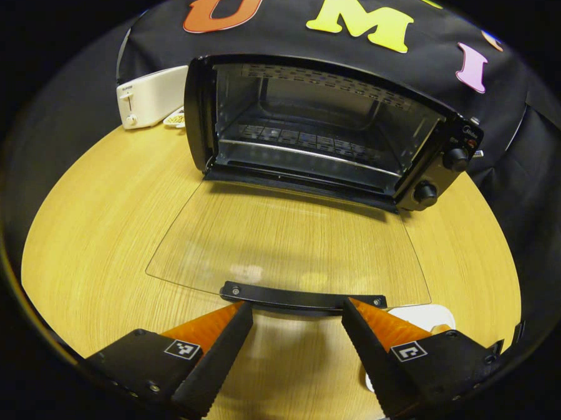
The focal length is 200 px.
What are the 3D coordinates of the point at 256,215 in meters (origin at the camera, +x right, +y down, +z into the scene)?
(-0.029, 0.007, 0.231)

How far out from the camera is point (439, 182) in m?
0.188

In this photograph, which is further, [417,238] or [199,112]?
[417,238]

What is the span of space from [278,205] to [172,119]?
341 mm

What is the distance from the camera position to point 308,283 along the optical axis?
0.180m

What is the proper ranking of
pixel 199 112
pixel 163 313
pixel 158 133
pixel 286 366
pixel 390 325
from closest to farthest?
pixel 390 325
pixel 286 366
pixel 163 313
pixel 199 112
pixel 158 133

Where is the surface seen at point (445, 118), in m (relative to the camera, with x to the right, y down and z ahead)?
(0.166, -0.114, 0.131)

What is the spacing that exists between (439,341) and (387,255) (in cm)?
16.6

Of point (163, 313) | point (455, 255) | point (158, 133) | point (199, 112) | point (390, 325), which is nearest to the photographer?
point (390, 325)

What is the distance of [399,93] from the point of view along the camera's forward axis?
0.133 m

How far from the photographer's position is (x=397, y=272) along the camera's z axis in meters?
0.191

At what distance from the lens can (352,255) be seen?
205mm

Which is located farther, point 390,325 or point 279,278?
point 279,278

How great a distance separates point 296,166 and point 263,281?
155mm

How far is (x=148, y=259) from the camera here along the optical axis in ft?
0.576

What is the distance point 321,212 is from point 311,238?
0.045 meters

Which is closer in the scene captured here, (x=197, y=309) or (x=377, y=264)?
(x=197, y=309)

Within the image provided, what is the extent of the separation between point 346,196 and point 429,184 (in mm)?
111

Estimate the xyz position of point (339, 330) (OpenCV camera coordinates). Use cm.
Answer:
(5.2, 12.8, 14.8)

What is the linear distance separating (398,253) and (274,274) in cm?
15.4

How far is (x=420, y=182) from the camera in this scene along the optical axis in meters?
0.195

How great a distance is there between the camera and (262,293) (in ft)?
0.504

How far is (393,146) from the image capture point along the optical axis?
0.778 ft
